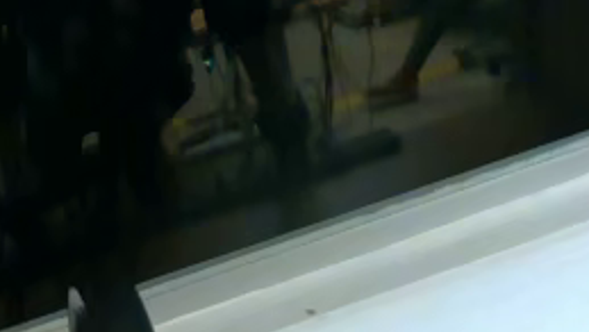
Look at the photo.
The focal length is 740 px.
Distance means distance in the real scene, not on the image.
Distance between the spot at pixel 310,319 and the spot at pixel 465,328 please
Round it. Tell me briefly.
Best guess: 11cm.
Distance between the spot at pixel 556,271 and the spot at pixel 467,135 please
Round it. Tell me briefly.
Best guess: 98cm.
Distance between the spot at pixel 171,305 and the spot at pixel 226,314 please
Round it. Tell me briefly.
Best guess: 3cm.
